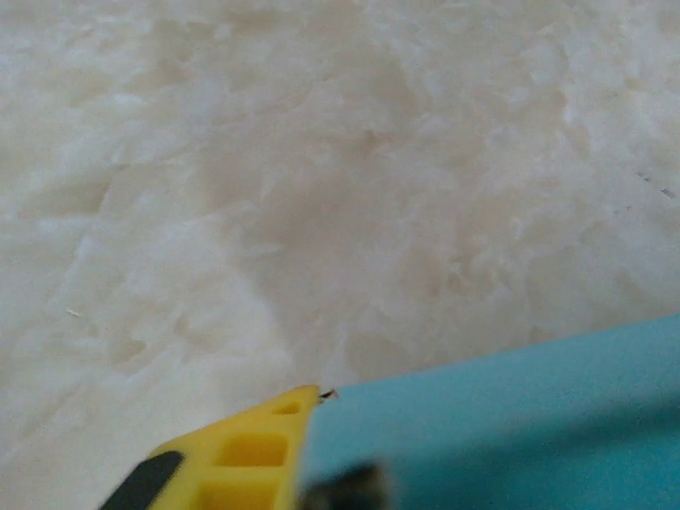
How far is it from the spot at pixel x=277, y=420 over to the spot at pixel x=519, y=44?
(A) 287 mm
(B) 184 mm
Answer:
(A)
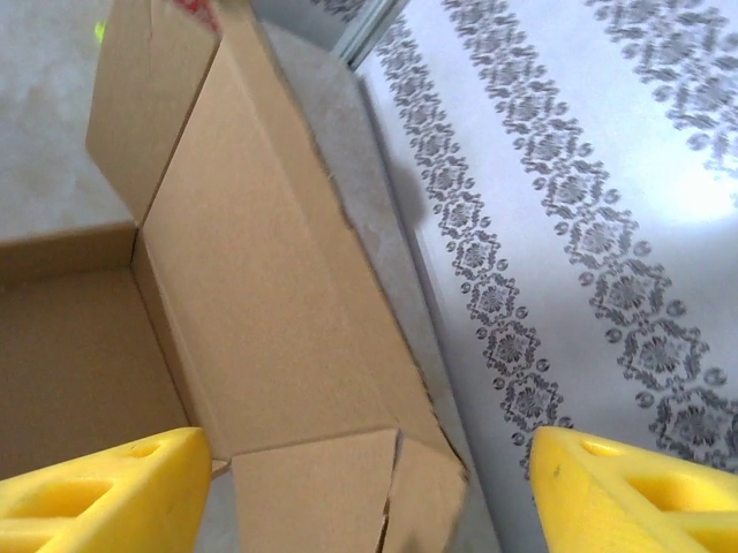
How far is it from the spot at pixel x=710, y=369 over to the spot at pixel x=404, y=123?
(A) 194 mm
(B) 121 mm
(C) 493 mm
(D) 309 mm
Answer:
(C)
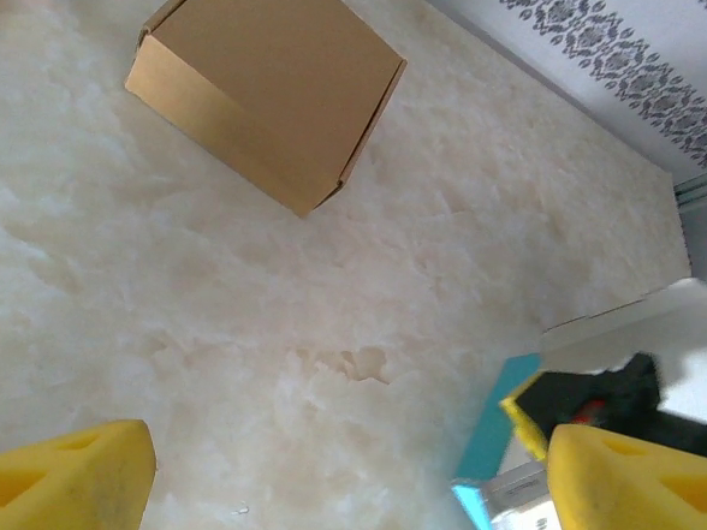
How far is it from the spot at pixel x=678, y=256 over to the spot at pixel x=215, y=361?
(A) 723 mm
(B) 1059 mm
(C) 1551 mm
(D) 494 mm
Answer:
(A)
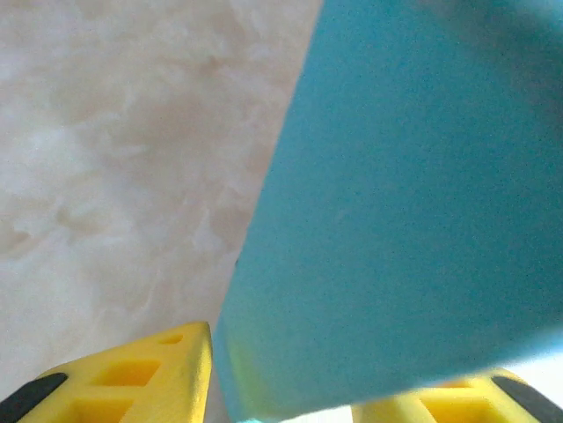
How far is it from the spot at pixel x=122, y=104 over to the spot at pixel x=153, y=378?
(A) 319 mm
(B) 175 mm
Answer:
(B)
